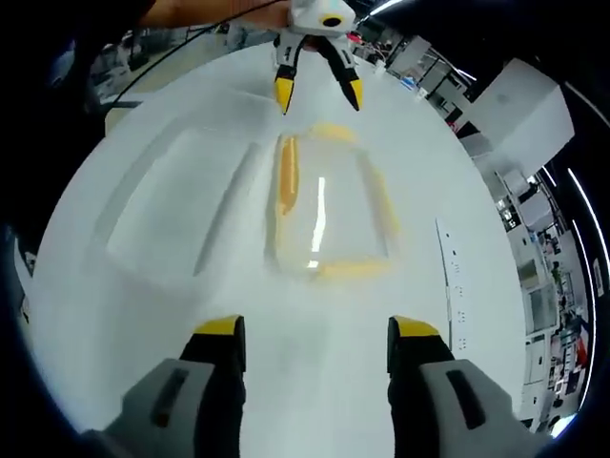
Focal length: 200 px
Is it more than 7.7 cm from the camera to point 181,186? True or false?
true

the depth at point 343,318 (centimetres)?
~17.2 cm

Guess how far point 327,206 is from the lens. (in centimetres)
~22.8 cm

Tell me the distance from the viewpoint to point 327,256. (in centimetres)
~19.8 cm

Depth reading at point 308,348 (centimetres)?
~14.7 cm

